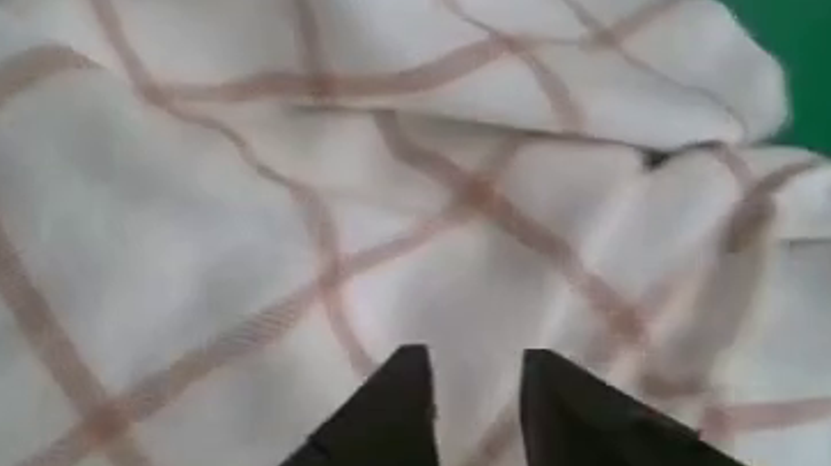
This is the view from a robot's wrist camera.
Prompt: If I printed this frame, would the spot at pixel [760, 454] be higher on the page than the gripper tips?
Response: no

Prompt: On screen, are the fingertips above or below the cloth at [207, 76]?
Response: below

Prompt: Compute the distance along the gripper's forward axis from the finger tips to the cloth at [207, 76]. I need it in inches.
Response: 3.6 in

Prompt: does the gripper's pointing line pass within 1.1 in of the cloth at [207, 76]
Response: no

